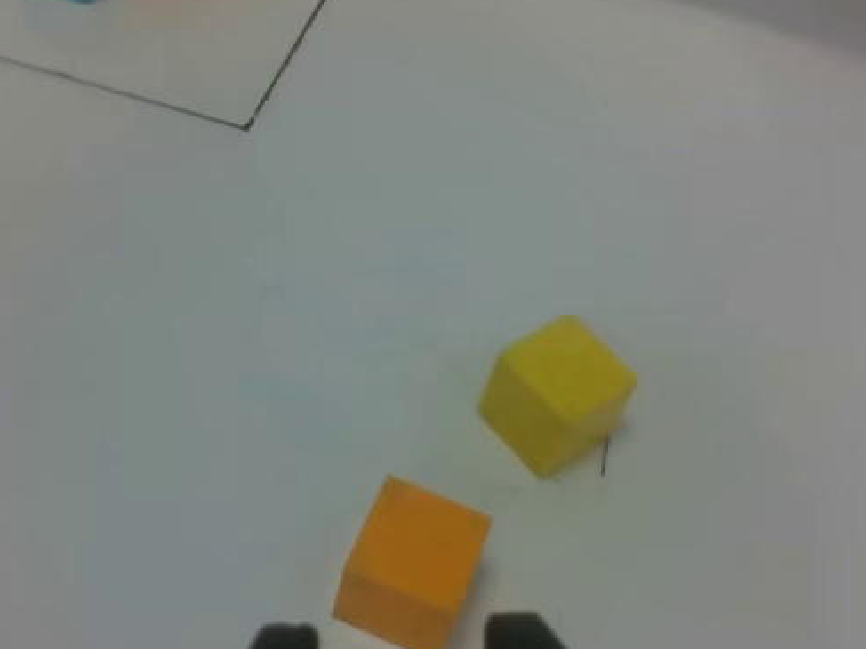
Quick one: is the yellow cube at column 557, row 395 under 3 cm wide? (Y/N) N
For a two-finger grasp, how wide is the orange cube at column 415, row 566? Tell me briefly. That'd be about 4 cm.
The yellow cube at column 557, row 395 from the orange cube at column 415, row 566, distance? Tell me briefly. ~9 cm
